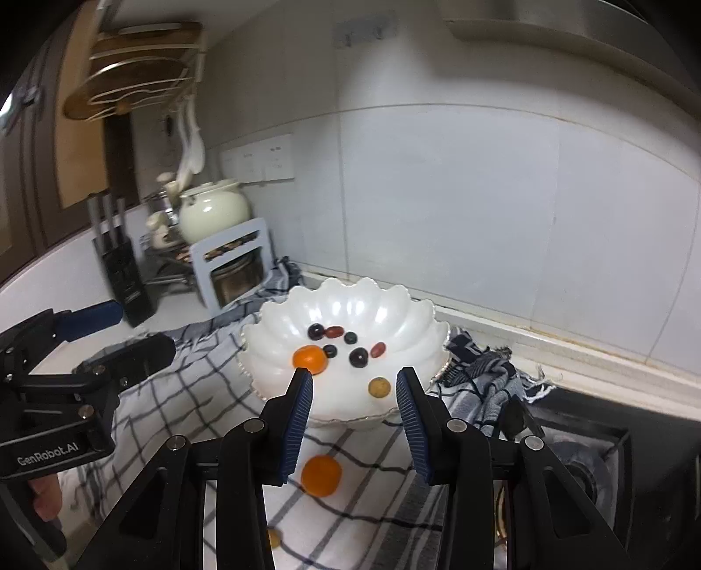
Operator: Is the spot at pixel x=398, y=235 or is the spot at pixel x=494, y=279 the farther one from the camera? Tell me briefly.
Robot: The spot at pixel x=398, y=235 is farther.
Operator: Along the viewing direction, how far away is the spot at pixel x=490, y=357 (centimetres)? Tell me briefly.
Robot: 33.5 cm, roughly.
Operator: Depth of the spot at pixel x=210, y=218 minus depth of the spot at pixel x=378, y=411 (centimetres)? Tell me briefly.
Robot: Just about 15.0 cm.
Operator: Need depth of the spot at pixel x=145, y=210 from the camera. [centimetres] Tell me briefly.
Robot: Maybe 59.8 cm.
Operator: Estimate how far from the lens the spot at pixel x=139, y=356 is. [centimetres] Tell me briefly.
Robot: 9.4 cm, roughly.
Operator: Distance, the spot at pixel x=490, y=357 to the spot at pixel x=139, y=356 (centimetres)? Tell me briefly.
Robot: Straight line: 38.0 cm.
